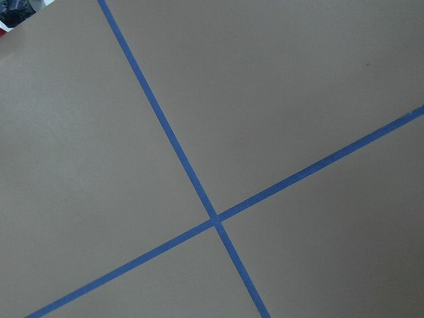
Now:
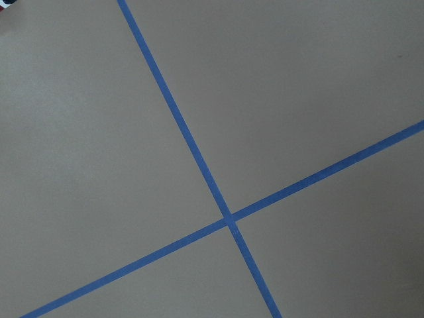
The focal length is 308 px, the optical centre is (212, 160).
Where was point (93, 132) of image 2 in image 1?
[87, 142]
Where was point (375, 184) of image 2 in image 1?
[350, 182]
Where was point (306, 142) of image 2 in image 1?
[284, 145]
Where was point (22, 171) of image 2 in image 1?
[23, 181]
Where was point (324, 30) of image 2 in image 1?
[298, 41]
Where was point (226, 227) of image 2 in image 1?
[213, 227]
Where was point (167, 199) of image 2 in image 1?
[157, 203]
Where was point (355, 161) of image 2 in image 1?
[330, 162]
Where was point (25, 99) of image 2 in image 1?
[25, 114]
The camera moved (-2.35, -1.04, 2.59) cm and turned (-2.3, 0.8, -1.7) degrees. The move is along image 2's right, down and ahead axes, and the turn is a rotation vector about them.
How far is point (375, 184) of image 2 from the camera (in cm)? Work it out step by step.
Match in image 1: (350, 182)
Lens distortion: small
Corrected for the turn = (350, 182) rotated by (2.3, -0.8, 1.7) degrees = (344, 173)
Disparity in x = 344 - 375 = -31 px
Pixels from centre = 344 - 212 = 132 px
Depth = (focal length * move right - pixels from centre * move ahead) / disparity = (308 * (-2.35) - 132 * 2.59) / (-31) = (-723.8 - 341.88) / (-31) = -1065.68 / (-31) = 34.4 cm
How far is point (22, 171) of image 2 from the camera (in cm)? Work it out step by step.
Match in image 1: (23, 181)
Lens distortion: small
Corrected for the turn = (23, 181) rotated by (2.3, -0.8, 1.7) degrees = (17, 163)
Disparity in y = 163 - 171 = -8 px, too small to triangulate
Depth by eye ~ 41.5 cm
